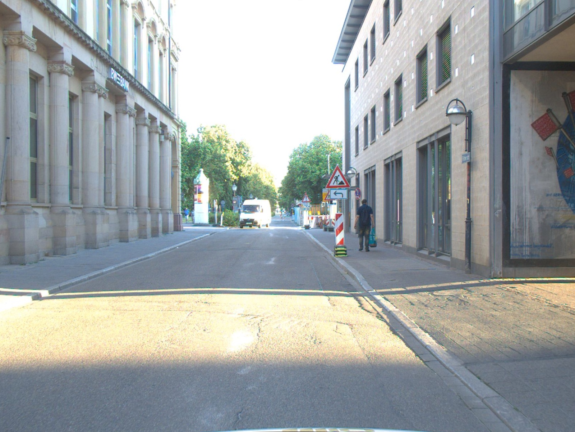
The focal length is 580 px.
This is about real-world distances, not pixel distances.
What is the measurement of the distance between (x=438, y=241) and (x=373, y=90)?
12.9 meters

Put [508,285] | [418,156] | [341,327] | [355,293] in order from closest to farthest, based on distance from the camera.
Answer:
[341,327], [508,285], [355,293], [418,156]

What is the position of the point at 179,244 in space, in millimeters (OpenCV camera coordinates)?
(-5026, 1278, 27239)

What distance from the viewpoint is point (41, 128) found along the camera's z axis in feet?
60.7

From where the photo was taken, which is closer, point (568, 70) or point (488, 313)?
point (488, 313)

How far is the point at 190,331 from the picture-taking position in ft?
24.6

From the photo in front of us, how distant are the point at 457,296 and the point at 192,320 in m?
4.68

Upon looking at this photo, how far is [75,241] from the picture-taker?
19.4m

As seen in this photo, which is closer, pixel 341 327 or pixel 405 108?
pixel 341 327

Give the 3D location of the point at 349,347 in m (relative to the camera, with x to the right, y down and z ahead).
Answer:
(0.72, 1.45, 6.69)

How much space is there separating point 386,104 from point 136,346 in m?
19.5

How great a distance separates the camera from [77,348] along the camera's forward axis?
6.66 m

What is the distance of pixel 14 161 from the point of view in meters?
15.7

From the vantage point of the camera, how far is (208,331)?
7.56 m

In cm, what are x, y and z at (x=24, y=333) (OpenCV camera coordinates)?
(-349, 148, 776)

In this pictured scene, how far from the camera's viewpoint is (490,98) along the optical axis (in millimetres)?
11887

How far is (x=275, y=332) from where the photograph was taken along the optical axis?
295 inches

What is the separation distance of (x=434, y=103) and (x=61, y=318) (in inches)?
454

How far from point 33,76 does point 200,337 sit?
13910 mm

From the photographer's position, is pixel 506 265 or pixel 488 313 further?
pixel 506 265

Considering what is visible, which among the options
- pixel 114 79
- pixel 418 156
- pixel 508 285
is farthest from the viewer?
pixel 114 79

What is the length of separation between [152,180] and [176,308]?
24201 mm

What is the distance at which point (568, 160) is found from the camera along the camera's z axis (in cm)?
1177
